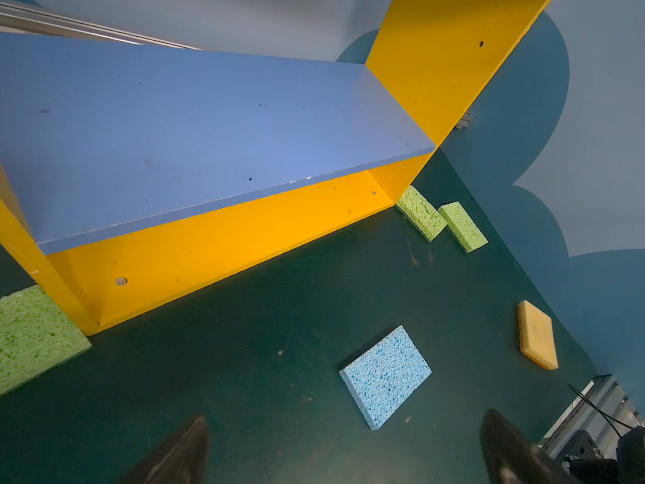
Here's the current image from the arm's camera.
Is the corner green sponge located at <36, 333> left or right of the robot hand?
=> Left, I think.
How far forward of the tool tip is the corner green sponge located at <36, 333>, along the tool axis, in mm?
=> Around 128 mm forward.
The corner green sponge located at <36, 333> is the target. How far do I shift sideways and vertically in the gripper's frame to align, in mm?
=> The gripper should go 264 mm left and 66 mm down.
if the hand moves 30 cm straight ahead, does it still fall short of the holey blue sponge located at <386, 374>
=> Nope
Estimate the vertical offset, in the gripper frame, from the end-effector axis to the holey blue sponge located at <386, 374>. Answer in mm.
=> For the arm to point straight at the holey blue sponge located at <386, 374>, its up/down shift in the gripper's own frame is 192 mm down.
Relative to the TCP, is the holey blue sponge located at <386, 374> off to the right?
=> Yep
